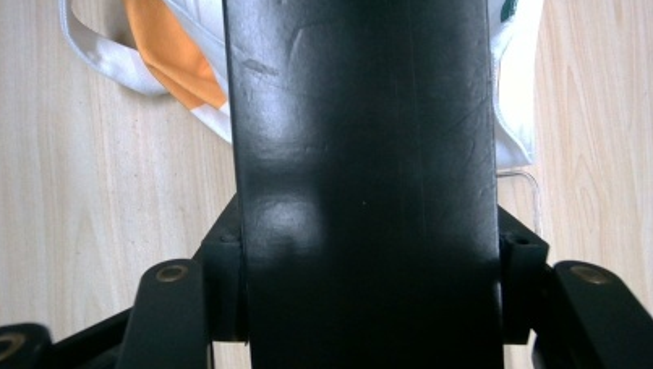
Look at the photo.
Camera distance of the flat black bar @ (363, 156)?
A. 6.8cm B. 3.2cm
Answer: A
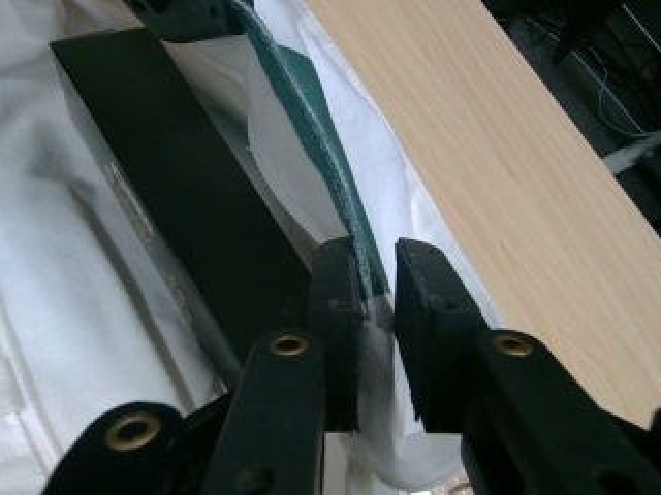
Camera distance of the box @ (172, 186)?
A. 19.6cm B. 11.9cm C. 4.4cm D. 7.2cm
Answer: A
